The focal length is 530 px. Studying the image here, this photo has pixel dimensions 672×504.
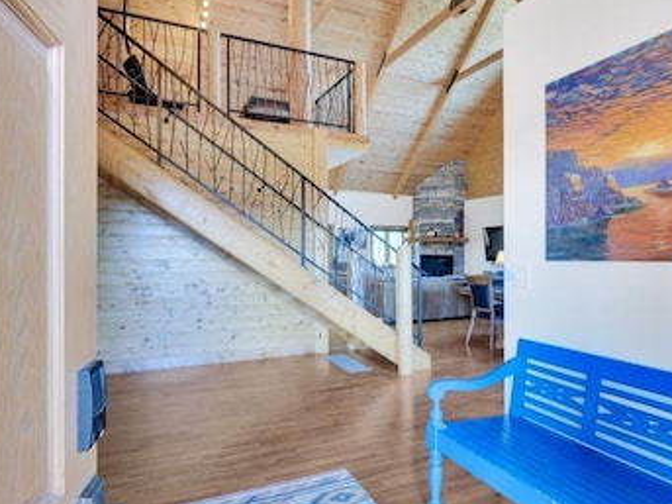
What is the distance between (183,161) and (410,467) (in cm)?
376

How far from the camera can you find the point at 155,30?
6732mm

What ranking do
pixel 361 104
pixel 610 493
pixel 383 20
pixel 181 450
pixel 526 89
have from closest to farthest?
pixel 610 493 → pixel 526 89 → pixel 181 450 → pixel 361 104 → pixel 383 20

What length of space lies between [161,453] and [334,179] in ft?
25.6

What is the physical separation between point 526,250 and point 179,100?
4374 millimetres

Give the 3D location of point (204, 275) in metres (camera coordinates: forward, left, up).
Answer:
(5.77, 1.36, -0.22)

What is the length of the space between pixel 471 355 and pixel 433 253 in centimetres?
623

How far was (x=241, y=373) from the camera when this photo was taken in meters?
5.36

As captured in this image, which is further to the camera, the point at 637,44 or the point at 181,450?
the point at 181,450

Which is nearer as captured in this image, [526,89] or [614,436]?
[614,436]

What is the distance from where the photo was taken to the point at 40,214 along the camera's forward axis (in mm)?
706

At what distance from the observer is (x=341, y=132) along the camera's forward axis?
614 centimetres

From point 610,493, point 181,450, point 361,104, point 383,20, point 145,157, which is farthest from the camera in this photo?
point 383,20

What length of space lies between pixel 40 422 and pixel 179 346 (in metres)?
5.19

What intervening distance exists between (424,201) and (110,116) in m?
8.15

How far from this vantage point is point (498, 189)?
10802 millimetres

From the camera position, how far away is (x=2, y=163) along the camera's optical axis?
2.00 feet

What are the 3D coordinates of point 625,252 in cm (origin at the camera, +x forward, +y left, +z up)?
(208, -120, 1)

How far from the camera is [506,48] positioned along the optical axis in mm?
2746

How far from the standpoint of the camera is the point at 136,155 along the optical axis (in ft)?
14.9

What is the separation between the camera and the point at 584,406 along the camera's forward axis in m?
2.27

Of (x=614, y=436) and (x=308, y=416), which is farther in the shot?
(x=308, y=416)

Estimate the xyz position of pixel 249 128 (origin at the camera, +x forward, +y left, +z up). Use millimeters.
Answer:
(5600, 893, 1342)
